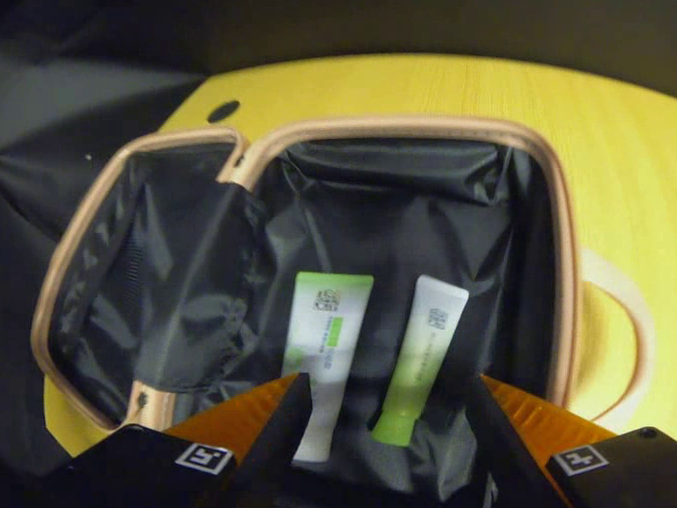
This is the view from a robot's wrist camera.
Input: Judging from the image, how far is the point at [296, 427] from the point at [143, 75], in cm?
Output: Around 57.0 centimetres.
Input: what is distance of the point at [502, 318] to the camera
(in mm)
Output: Close to 184 millimetres.
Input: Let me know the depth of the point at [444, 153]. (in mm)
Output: Close to 210 millimetres.
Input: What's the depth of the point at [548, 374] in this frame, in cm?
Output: Maybe 12.3 centimetres.
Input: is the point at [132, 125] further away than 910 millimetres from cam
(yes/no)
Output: no
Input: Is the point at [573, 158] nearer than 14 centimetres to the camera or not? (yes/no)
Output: no
